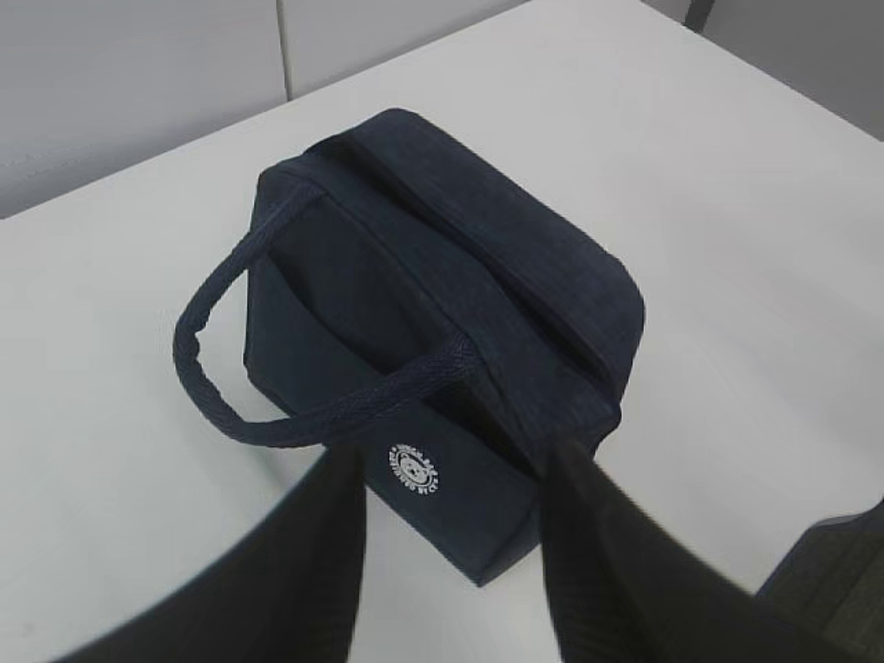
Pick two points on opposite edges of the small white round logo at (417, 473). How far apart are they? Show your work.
Actual span ≈ 3.4 cm
Edges: (391, 447), (434, 490)
Apparent span = sqrt((434 - 391)^2 + (490 - 447)^2) = 61 px
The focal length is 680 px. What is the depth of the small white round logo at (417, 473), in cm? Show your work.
Distance from the camera = focal length * actual span / apparent span = 680 * 3.4 / 61 = 37.9 cm
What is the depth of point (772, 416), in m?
0.50
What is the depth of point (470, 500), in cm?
36.2
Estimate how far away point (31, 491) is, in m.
0.42
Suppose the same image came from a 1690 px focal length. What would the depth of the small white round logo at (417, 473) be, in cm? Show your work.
Distance from the camera = focal length * actual span / apparent span = 1690 * 3.4 / 61 = 94.2 cm
